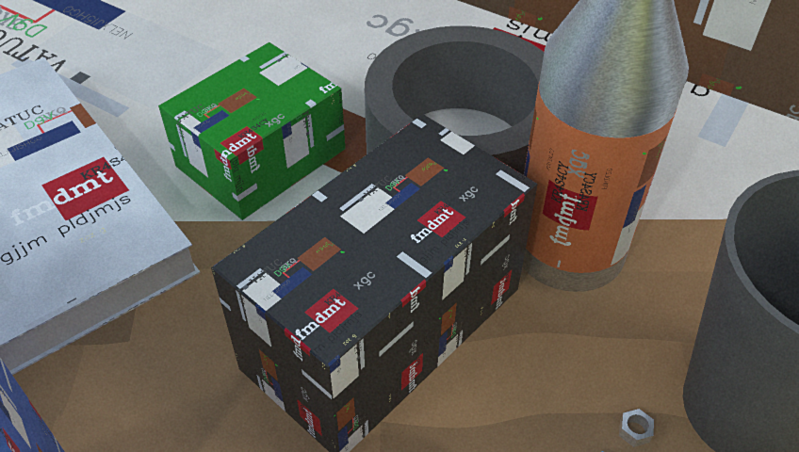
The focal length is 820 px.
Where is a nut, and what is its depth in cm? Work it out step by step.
Pixel: (641, 420)
Opposite edges: (619, 427), (653, 427)
Span in the image = 653 − 619 = 34 px
Physical span ≈ 1.4 cm
Depth = focal length × physical span ÷ span in the image = 820 × 1.4 ÷ 34 = 33.8 cm
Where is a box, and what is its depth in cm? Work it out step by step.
Pixel: (254, 128)
Opposite edges: (184, 174), (323, 77)
Span in the image = √((323 − 184)² + (174 − 77)²) = 169 px
Physical span ≈ 9.2 cm
Depth = focal length × physical span ÷ span in the image = 820 × 9.2 ÷ 169 = 44.6 cm
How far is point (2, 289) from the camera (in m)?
0.37
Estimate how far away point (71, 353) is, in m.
0.37
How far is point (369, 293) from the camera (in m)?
0.30
